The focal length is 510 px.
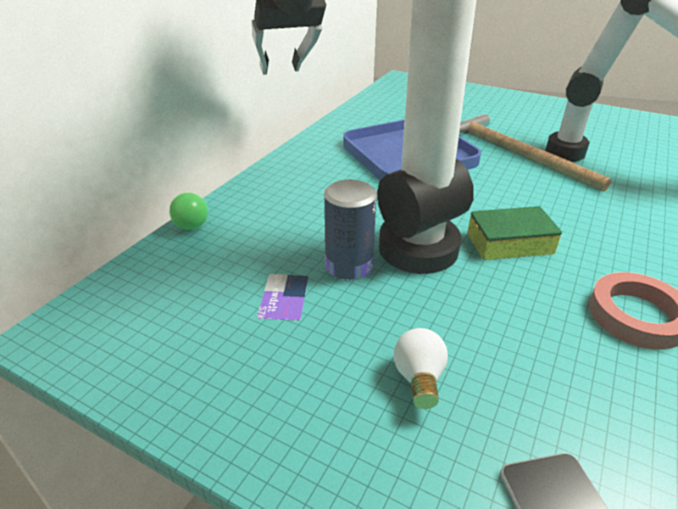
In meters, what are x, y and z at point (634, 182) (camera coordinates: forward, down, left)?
(0.897, -0.127, -0.524)

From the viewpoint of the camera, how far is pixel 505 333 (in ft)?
1.974

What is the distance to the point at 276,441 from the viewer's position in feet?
1.597

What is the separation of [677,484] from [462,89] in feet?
1.459

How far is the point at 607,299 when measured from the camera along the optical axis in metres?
0.614

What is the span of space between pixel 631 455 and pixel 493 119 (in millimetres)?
819

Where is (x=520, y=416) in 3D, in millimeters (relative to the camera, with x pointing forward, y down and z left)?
(510, 163, -184)

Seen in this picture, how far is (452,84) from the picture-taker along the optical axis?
0.561 meters

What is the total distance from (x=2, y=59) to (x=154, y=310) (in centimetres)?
33.1

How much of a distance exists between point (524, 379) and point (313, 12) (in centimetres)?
60.6

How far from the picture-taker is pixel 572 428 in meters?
0.499

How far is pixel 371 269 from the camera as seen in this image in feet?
2.259

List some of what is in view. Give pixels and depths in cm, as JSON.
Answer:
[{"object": "ball", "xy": [188, 211], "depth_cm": 73.7}, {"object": "can", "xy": [349, 228], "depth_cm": 62.4}]

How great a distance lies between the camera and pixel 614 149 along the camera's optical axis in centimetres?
100.4

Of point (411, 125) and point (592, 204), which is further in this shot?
point (592, 204)

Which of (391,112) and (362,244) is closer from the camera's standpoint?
(362,244)

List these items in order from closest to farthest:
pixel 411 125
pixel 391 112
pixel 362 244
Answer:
1. pixel 411 125
2. pixel 362 244
3. pixel 391 112

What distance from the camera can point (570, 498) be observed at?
43.5cm
